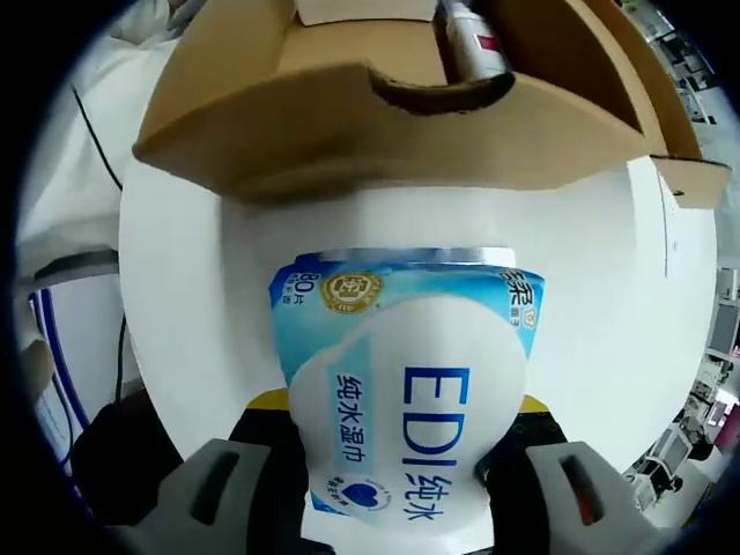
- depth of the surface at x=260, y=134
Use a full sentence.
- From the lens, the surface at x=260, y=134 is about 4.9 centimetres away.
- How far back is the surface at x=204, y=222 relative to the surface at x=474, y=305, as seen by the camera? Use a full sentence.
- The additional distance from the camera to the surface at x=204, y=222, beyond the surface at x=474, y=305, is 5.8 centimetres.
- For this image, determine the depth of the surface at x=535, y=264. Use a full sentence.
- The distance from the camera to the surface at x=535, y=264 is 13.0 centimetres.
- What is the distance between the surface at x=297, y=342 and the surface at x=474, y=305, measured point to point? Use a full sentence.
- As the crow flies, the surface at x=297, y=342 to the surface at x=474, y=305 is 5.2 centimetres.
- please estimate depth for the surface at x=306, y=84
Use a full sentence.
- The surface at x=306, y=84 appears at a camera distance of 3.3 centimetres.
